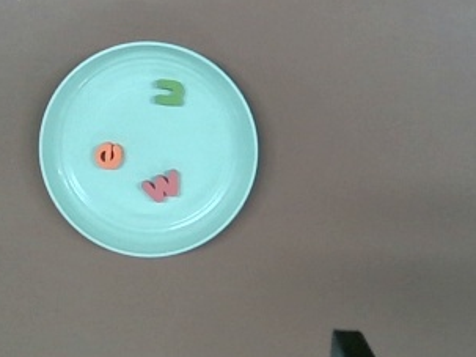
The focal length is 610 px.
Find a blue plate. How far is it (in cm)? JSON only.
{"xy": [153, 99], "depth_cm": 56.5}
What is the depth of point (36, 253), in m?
0.59
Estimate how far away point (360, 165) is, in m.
0.57
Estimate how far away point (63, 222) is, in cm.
58.9
